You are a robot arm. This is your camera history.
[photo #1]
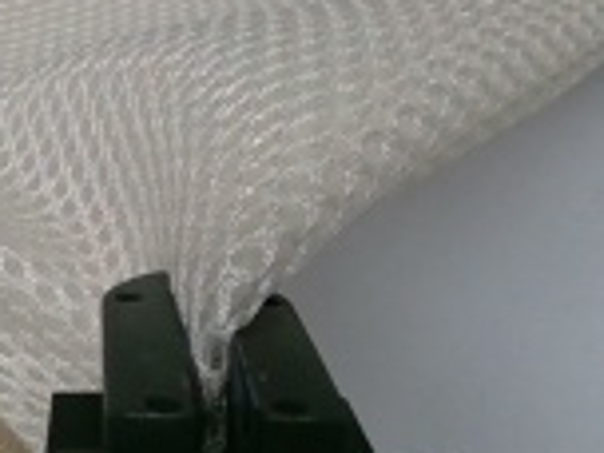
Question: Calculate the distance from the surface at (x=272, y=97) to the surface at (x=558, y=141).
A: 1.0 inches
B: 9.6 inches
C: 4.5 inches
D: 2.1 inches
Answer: C

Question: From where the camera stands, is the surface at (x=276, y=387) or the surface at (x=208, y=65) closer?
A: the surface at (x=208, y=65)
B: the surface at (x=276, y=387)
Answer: B

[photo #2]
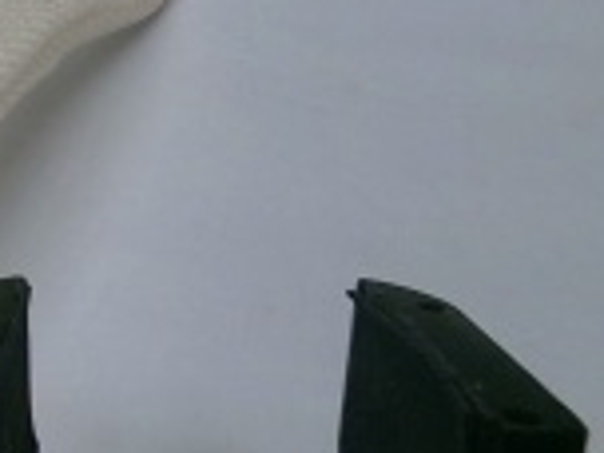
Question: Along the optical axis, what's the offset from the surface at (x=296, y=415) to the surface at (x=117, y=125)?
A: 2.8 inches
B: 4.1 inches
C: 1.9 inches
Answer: A

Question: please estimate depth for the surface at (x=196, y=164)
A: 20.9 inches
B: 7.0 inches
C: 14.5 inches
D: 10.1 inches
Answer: D

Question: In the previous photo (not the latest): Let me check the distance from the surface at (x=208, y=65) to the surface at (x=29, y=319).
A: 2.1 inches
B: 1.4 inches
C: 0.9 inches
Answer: A

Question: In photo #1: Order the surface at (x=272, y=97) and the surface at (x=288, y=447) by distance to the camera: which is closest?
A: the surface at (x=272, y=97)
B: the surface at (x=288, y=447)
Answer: B

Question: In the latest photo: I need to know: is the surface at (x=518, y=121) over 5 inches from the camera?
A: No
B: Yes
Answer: B

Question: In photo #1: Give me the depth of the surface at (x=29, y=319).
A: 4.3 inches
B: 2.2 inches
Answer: A

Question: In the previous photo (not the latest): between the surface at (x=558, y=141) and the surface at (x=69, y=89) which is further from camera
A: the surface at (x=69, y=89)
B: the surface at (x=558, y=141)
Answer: B

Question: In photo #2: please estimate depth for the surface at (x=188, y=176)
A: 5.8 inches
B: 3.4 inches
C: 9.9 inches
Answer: C

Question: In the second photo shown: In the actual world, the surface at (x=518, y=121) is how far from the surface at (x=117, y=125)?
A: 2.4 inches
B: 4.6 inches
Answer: B

